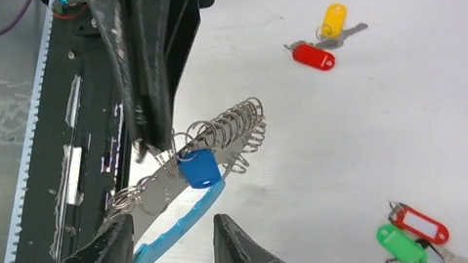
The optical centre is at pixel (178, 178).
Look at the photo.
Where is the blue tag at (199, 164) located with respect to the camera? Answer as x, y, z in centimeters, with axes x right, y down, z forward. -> 1.1, -0.7, 20.3
